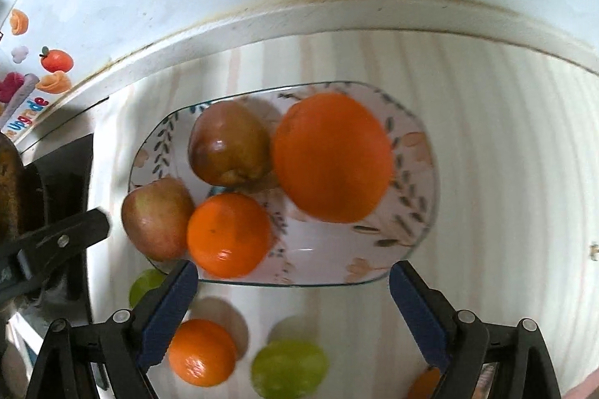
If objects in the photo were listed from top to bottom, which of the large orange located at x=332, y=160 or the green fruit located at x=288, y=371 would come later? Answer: The green fruit.
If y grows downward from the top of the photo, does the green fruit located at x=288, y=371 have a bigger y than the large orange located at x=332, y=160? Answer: Yes.
